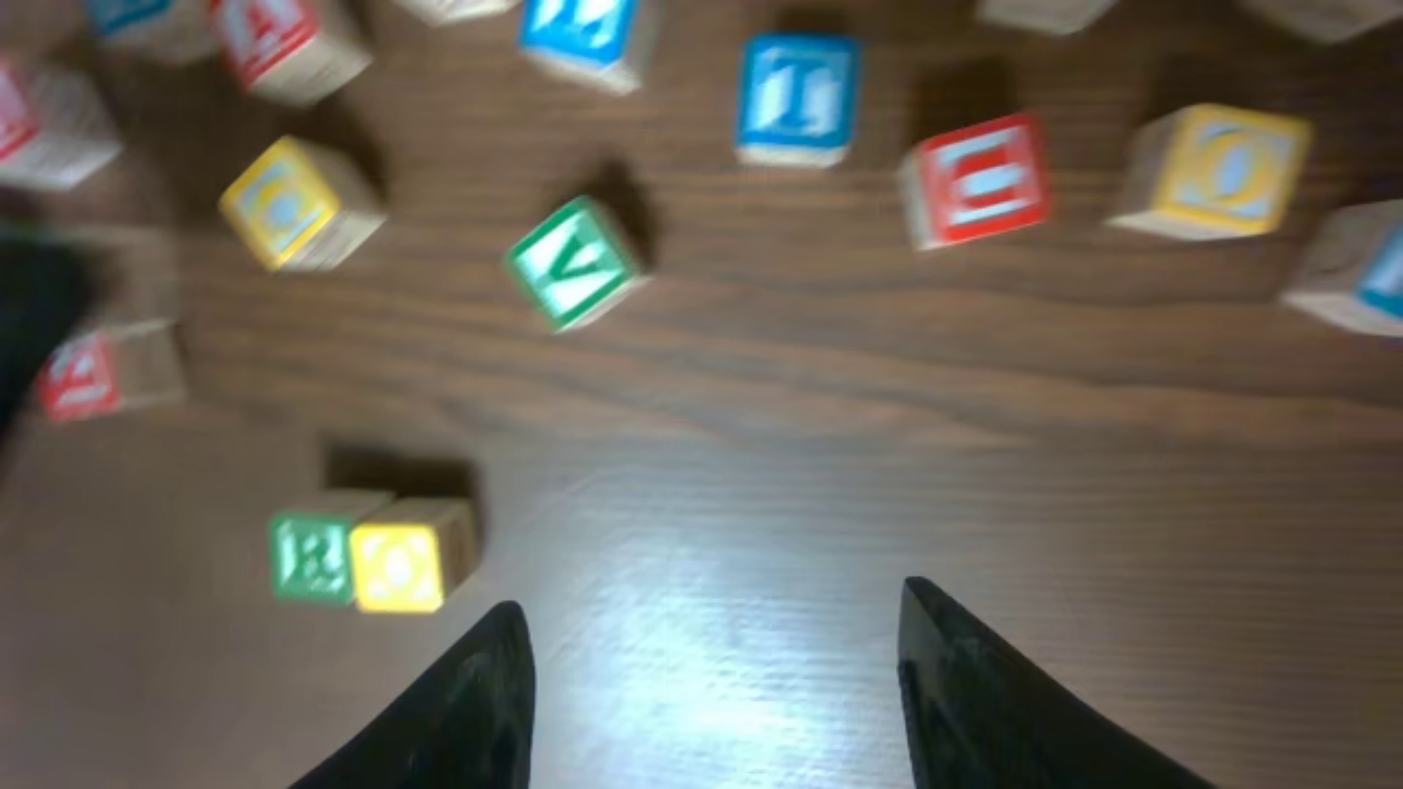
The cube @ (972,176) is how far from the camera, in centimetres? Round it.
About 20 cm.
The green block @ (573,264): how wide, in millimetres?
Looks like 32 mm.
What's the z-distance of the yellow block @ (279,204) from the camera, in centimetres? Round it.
It's roughly 23 cm from the lens.
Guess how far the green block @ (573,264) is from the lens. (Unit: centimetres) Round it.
It's about 22 cm away.
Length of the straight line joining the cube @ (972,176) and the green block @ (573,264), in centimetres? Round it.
About 12 cm.
